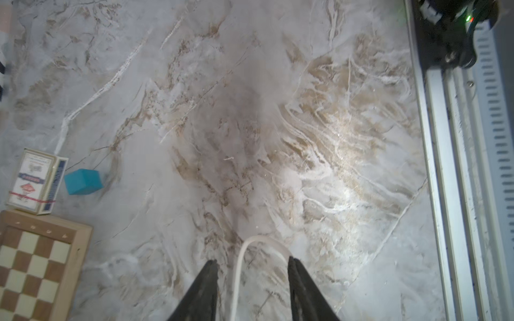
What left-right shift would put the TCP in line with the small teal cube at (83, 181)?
Left: 25.6 cm.

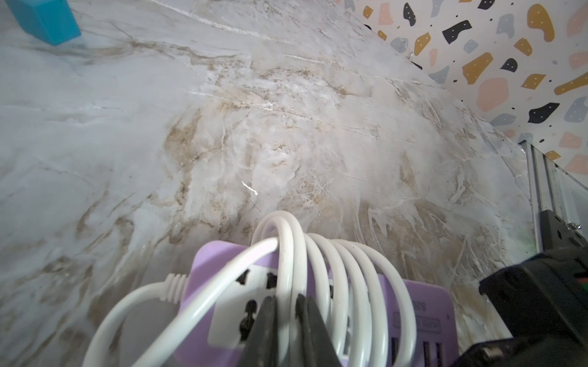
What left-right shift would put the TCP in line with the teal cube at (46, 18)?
Left: 20.0 cm.

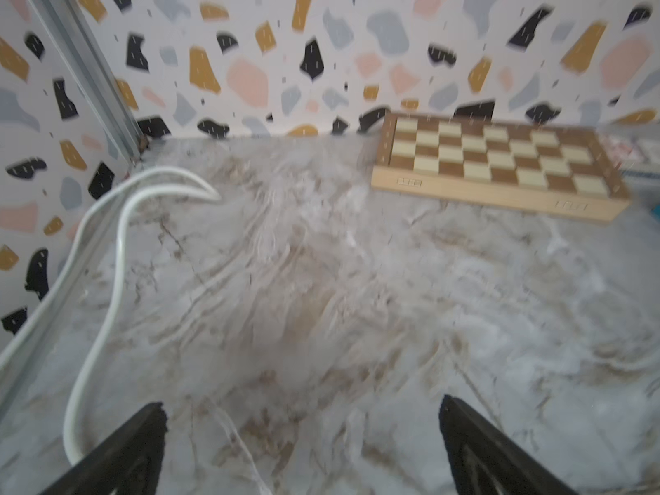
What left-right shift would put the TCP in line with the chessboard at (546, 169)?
Right: 24.6 cm.

